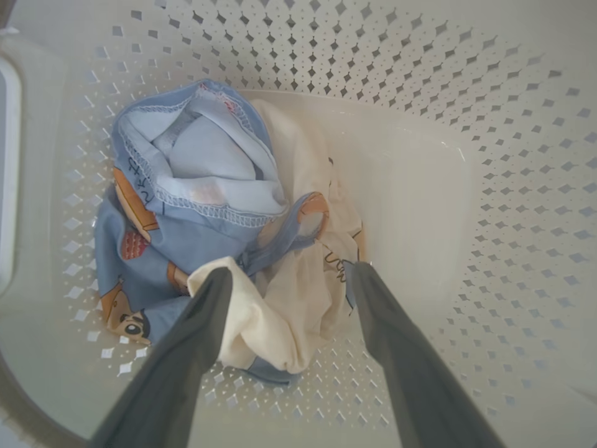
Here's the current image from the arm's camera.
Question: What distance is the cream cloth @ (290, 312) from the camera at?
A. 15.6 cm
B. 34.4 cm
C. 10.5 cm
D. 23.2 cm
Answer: A. 15.6 cm

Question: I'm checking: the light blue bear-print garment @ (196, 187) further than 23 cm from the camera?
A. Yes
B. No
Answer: B. No

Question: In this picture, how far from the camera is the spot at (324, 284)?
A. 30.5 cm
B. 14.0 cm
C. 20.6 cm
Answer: C. 20.6 cm

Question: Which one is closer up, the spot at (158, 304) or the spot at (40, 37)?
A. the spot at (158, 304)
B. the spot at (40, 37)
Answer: B. the spot at (40, 37)

